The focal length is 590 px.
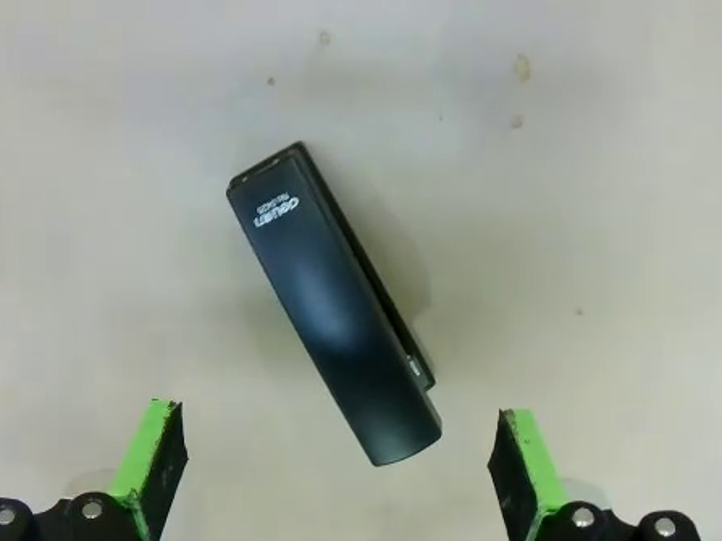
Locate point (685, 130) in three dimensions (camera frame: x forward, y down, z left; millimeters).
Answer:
(227, -60, -145)

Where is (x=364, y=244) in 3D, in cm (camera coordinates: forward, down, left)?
(23.4, -1.0, -0.1)

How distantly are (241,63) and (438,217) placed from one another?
0.322 ft

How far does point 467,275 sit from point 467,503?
0.126 m

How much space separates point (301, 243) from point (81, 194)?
0.335 feet

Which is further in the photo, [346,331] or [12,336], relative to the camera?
[12,336]

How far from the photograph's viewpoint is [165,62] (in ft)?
0.675

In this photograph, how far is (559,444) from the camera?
275 millimetres

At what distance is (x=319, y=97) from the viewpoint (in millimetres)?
214

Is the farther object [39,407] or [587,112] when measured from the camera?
[39,407]

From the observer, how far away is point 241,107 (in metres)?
0.213

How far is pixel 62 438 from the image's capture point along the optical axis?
25.8 cm

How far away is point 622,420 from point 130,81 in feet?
0.916

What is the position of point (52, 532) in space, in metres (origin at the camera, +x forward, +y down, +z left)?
(0.087, 0.048, 0.054)

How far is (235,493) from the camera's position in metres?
0.272

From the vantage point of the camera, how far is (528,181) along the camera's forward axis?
23.0 centimetres

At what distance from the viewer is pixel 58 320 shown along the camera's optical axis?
23.7 cm

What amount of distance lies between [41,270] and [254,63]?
129mm

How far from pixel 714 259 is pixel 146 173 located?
26.2cm

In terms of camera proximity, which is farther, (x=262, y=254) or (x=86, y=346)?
(x=86, y=346)

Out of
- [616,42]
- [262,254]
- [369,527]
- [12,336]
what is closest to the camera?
[262,254]

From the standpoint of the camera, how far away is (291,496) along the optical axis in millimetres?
274

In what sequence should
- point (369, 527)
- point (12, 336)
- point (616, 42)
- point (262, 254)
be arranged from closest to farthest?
point (262, 254) < point (616, 42) < point (12, 336) < point (369, 527)
